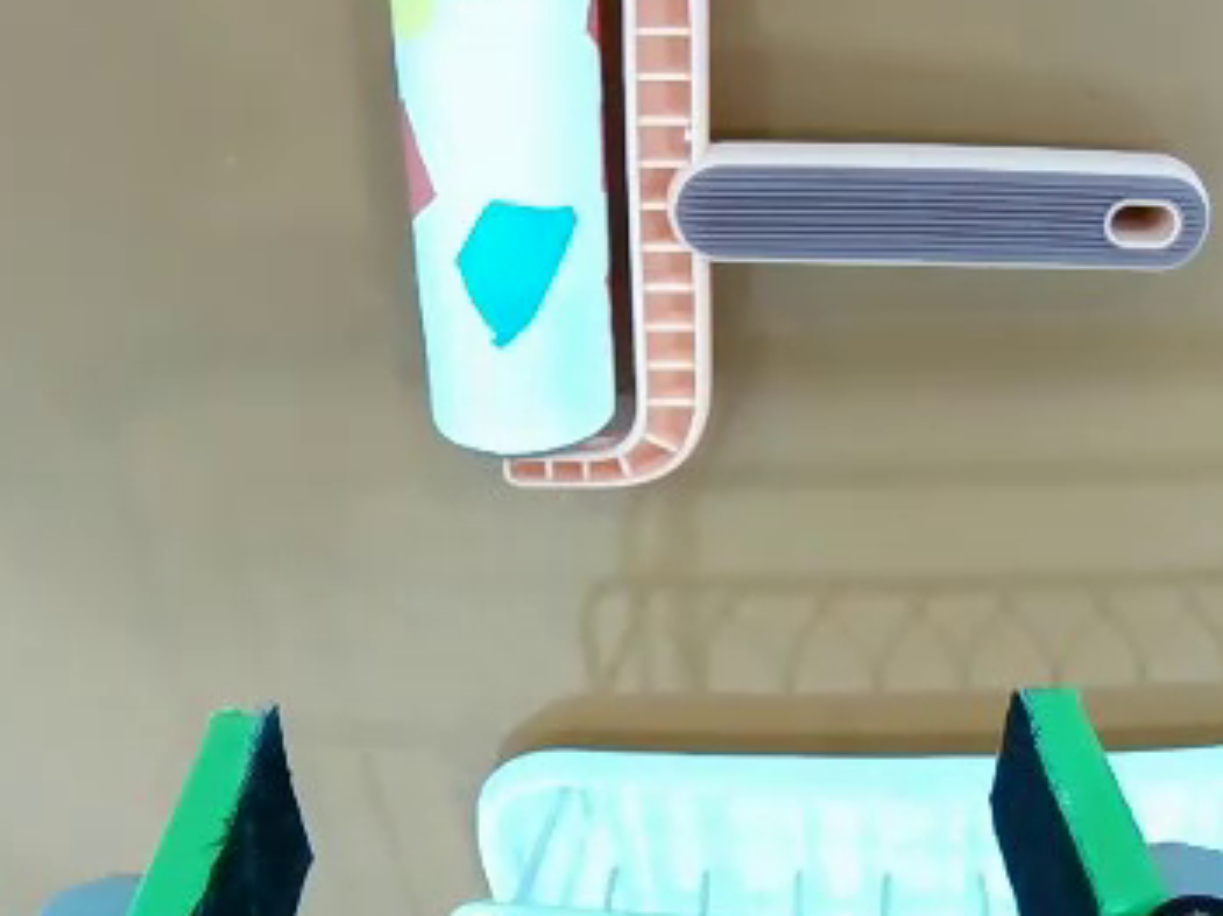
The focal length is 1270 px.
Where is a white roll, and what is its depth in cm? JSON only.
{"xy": [501, 54], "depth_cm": 23.7}
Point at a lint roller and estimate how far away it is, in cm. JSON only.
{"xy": [882, 204], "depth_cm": 25.1}
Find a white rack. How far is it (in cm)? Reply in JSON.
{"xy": [749, 886], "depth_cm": 37.2}
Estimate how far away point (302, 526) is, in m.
0.348
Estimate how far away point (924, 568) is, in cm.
31.8
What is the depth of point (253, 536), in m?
0.353
